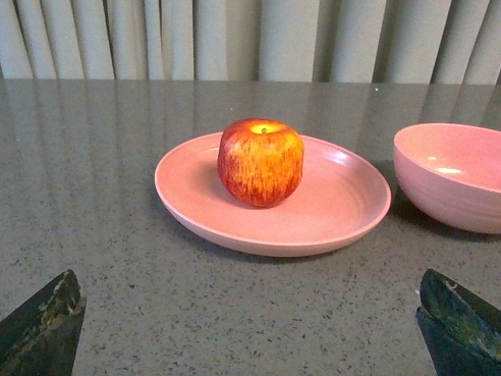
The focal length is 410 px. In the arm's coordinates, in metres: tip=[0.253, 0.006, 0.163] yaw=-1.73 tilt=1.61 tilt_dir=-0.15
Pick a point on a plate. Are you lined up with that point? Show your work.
Plate: at (340, 215)
Where the gripper would land if lowered straight down: below the image
Error right in the image ≈ 0.102 m
Error up in the image ≈ 0.203 m
Image right, in the arm's axes = (cos(yaw), sin(yaw)) = (cos(-1.73), sin(-1.73)) = (-0.159, -0.987)
Image up, in the arm's axes = (-sin(yaw), cos(yaw)) = (0.987, -0.159)
Move = error right × image right + error up × image up = 0.102 × (-0.159, -0.987) + 0.203 × (0.987, -0.159) = (0.184, -0.133) m
New position = tip + move = (0.253, 0.006) + (0.184, -0.133) = (0.437, -0.127) m
Distance to move = √(0.184² + (-0.133)²) = 0.227 m
Lined up (within 0.02 m)? 0.227 ≥ 0.02, so no
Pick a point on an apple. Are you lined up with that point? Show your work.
Apple: at (261, 161)
Where the gripper would land if lowered straight down: below the image
Error right in the image ≈ 0.034 m
Error up in the image ≈ 0.201 m
Image right, in the arm's axes = (cos(yaw), sin(yaw)) = (cos(-1.73), sin(-1.73)) = (-0.159, -0.987)
Image up, in the arm's axes = (-sin(yaw), cos(yaw)) = (0.987, -0.159)
Move = error right × image right + error up × image up = 0.034 × (-0.159, -0.987) + 0.201 × (0.987, -0.159) = (0.193, -0.066) m
New position = tip + move = (0.253, 0.006) + (0.193, -0.066) = (0.446, -0.060) m
Distance to move = √(0.193² + (-0.066)²) = 0.204 m
Lined up (within 0.02 m)? 0.204 ≥ 0.02, so no
